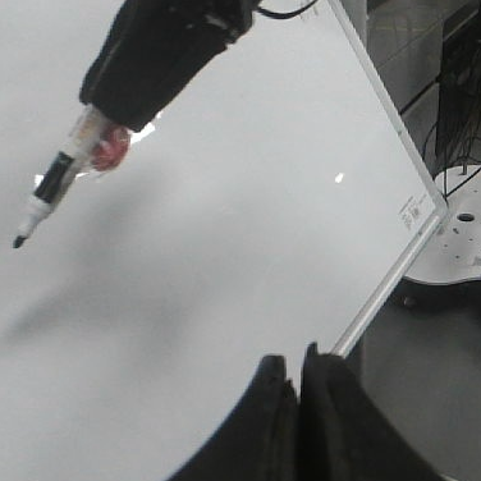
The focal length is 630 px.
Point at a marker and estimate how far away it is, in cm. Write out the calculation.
Pixel: (92, 124)
Opposite edges: (17, 230), (102, 113)
Size in pixels = √((102 − 17)² + (230 − 113)²) = 145 px
Real size ≈ 8.0 cm
Distance = focal length × real size / size in pixels = 630 × 8.0 / 145 = 34.8 cm
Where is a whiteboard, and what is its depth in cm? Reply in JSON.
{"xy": [69, 365], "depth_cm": 41.1}
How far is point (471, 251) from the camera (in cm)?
210.5
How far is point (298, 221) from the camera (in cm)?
59.7
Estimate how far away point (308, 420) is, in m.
0.112
